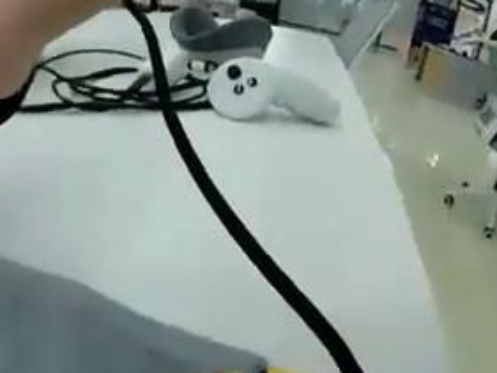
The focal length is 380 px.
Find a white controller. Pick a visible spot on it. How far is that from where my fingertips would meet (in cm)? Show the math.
Where the fingertips would meet: pixel (262, 347), depth: about 12.4 cm
White controller: pixel (244, 87), depth: about 35.1 cm
Ahead = object depth - fingertip depth = 35.1 - 12.4 = 22.7 cm
Right of the fingertips: about -2.2 cm
Down from the fingertips: about -16.2 cm
Distance = sqrt(ahead^2 + right^2 + down^2) = sqrt(22.7^2 + (-2.2)^2 + (-16.2)^2) = 28.0 cm
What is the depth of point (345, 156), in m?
0.329
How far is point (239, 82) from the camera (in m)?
0.352
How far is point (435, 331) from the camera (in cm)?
16.6
